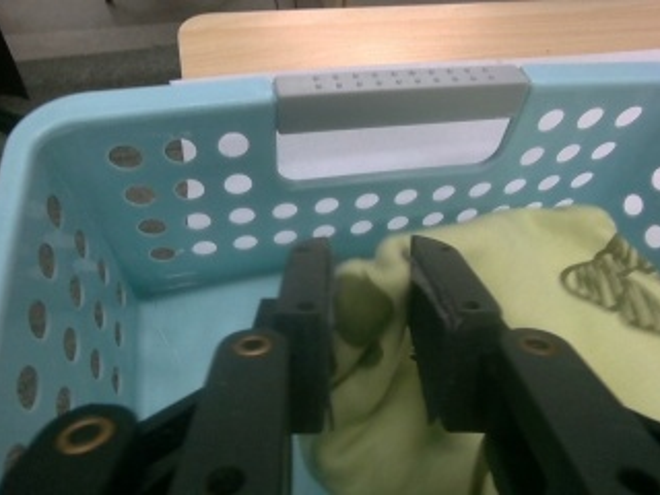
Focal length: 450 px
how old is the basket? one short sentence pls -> Can't tell the basket's age from a photo.
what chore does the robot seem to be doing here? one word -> Laundry
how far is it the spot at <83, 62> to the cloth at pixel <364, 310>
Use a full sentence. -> The straight-line distance between the spot at <83, 62> and the cloth at pixel <364, 310> is 140 cm.
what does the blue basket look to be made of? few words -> molded plastic
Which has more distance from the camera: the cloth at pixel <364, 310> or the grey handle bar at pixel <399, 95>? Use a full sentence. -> Ranking the grey handle bar at pixel <399, 95> and the cloth at pixel <364, 310> by depth, the farther comes out as the grey handle bar.
